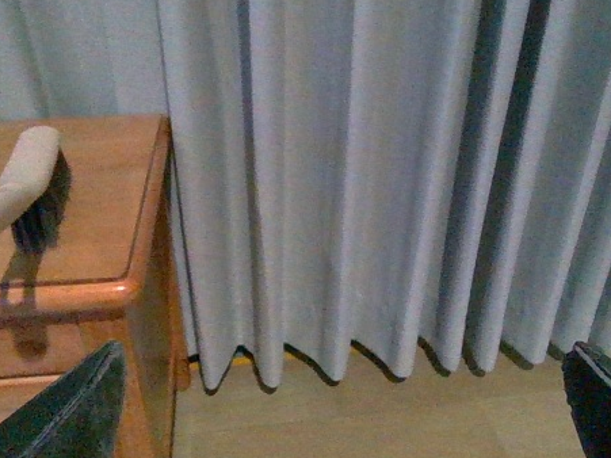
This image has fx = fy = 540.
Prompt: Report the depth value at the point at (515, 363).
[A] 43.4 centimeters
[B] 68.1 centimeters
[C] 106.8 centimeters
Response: [C]

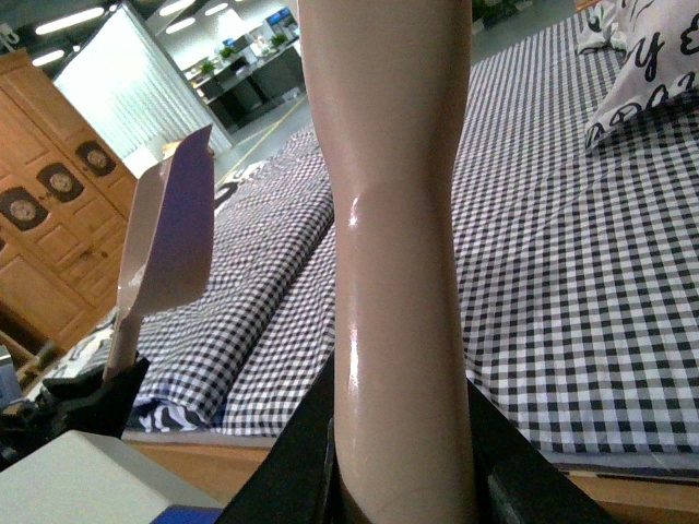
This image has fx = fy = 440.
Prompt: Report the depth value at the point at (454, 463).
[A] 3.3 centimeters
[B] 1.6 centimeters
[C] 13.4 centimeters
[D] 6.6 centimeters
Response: [D]

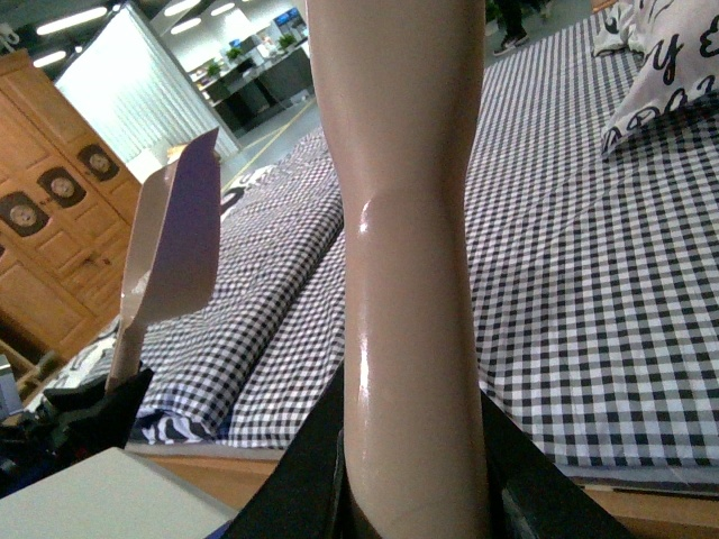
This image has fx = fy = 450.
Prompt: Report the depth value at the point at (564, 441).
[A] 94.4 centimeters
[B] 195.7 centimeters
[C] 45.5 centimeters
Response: [C]

